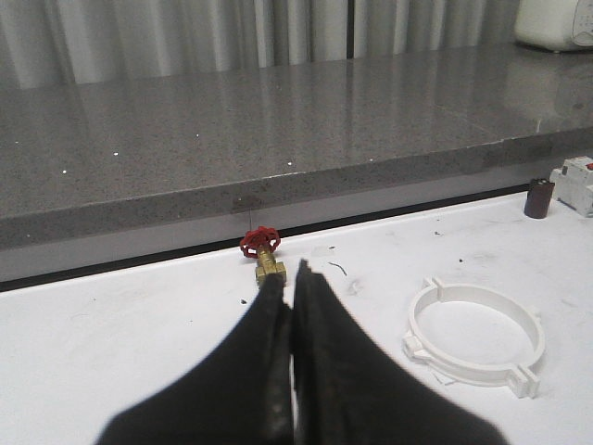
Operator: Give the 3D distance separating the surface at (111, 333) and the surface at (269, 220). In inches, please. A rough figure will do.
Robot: I get 9 inches.
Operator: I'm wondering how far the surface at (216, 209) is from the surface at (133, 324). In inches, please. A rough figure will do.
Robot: Approximately 7 inches.
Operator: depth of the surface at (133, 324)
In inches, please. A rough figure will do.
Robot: Somewhere near 19 inches.
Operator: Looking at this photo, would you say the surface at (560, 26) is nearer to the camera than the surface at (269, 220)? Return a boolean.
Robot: False
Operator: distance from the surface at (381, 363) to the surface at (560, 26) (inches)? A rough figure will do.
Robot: Approximately 50 inches.
